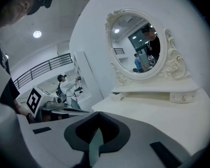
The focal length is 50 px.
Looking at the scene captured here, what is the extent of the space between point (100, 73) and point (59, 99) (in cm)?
90.9

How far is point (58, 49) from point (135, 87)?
5.003 m

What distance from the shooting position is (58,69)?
8.513 ft

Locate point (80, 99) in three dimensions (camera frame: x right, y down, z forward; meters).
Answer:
(-0.640, 0.412, 1.328)

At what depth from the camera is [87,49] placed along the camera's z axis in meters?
1.037

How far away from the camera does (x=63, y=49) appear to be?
9.666ft

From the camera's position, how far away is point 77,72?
4.961ft

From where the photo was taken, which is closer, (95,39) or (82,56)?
(95,39)

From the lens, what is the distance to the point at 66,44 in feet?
9.877

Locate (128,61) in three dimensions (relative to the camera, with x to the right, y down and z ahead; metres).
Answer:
(0.238, -0.234, 0.514)

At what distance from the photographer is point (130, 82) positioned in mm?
544

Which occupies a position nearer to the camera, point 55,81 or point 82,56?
point 82,56

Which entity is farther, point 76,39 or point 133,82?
point 76,39

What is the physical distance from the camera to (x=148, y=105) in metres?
0.307

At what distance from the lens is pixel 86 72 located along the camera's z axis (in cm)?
121.2

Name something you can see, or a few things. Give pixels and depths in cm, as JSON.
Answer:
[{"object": "drawer", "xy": [116, 96], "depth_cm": 52.3}]

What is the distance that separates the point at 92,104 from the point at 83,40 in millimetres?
1525

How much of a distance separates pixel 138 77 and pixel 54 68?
4007 mm
